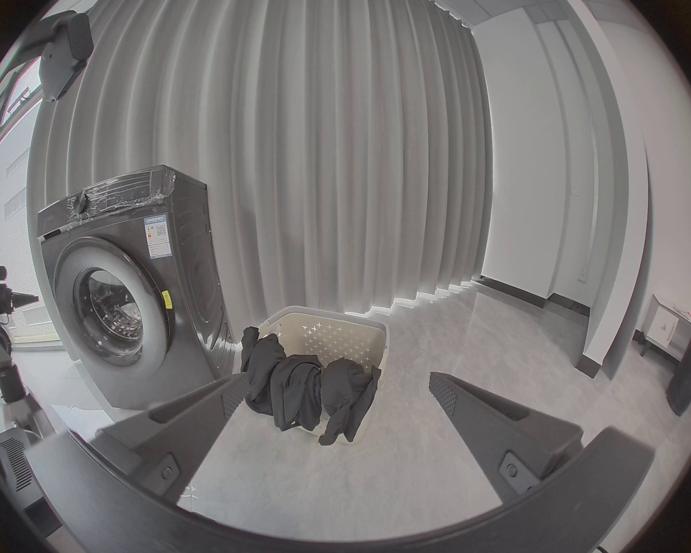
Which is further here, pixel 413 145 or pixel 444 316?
pixel 444 316

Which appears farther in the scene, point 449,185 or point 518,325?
point 449,185

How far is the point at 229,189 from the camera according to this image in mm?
791

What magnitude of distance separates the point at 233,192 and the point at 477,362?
146.1cm

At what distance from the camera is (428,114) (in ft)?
3.518

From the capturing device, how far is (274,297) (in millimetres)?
1020

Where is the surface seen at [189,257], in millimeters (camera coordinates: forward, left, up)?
(503, 482, 60)

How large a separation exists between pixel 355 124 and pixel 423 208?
0.683m

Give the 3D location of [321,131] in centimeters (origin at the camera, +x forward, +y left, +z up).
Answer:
(87.1, 11.9, 75.0)

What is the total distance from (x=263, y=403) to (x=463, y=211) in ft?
5.886

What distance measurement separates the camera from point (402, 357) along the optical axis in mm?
916

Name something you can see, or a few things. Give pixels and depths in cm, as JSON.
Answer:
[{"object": "basket", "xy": [332, 342], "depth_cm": 68.7}]

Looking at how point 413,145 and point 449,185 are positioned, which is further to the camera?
point 449,185

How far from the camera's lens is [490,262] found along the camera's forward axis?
5.726 ft

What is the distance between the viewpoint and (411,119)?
1038 mm

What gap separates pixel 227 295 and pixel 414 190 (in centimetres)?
127.8

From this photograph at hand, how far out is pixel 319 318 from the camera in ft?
2.221

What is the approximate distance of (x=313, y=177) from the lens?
928 millimetres
